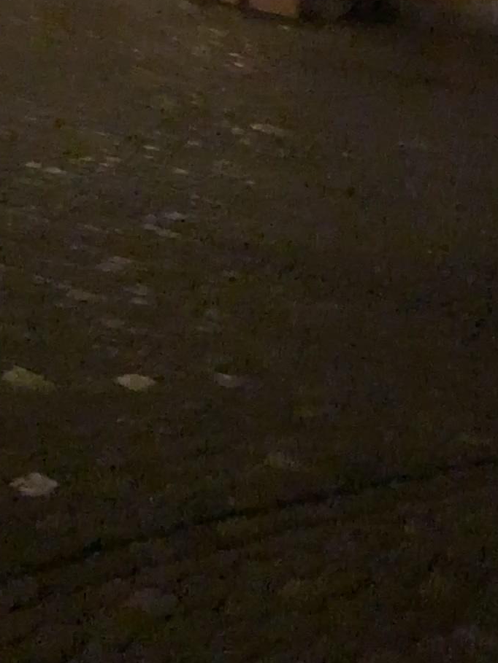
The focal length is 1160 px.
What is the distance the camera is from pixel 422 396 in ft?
11.3

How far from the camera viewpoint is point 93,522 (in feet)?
8.40

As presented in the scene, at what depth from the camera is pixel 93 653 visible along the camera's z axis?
215 cm

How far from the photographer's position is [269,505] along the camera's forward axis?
8.97 feet

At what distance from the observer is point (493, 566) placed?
2.61m

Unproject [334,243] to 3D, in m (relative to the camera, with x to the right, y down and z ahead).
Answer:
(0.35, -0.36, 4.69)

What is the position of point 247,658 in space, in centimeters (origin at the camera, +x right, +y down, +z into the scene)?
(0, 61, 219)

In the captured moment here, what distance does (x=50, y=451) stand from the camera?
281 cm

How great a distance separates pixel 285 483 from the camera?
112 inches

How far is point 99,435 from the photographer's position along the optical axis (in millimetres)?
2922

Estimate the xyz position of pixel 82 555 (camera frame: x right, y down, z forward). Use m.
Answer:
(-0.35, 0.47, 2.44)

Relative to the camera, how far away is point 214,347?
3.53 meters
